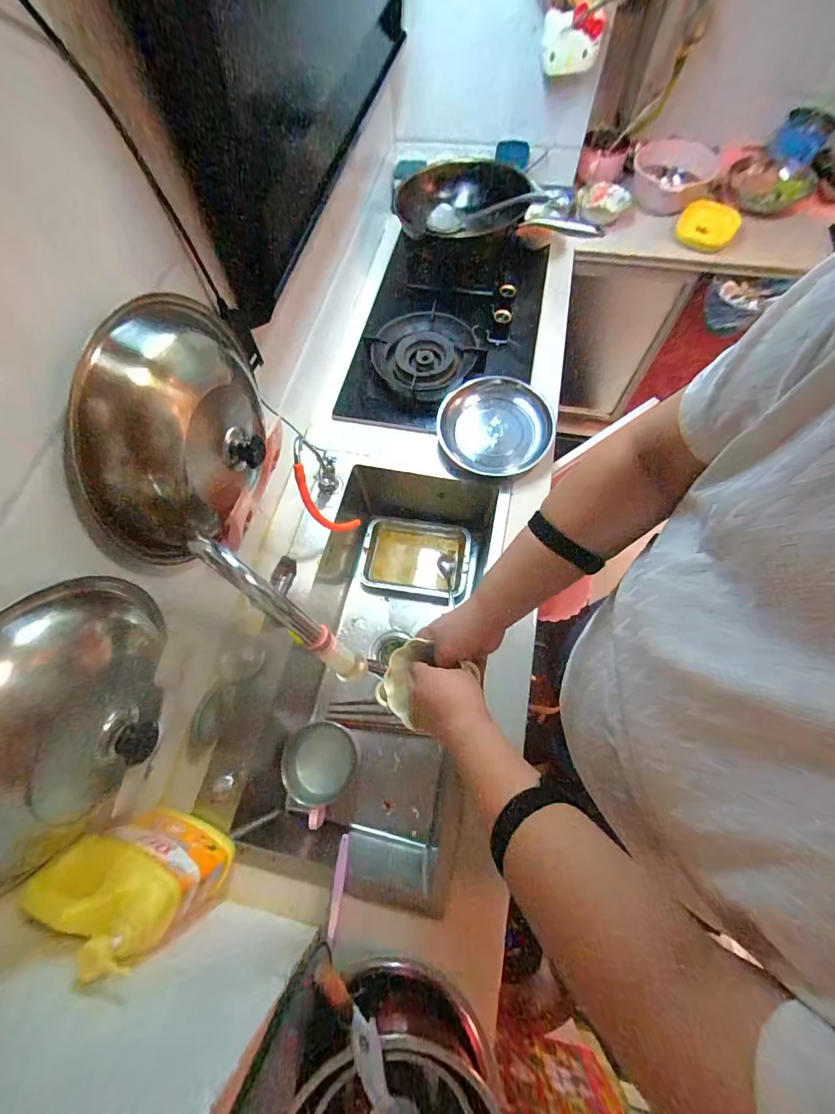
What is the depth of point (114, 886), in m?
0.45
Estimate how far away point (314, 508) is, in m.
0.69
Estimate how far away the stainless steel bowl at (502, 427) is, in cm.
87.2
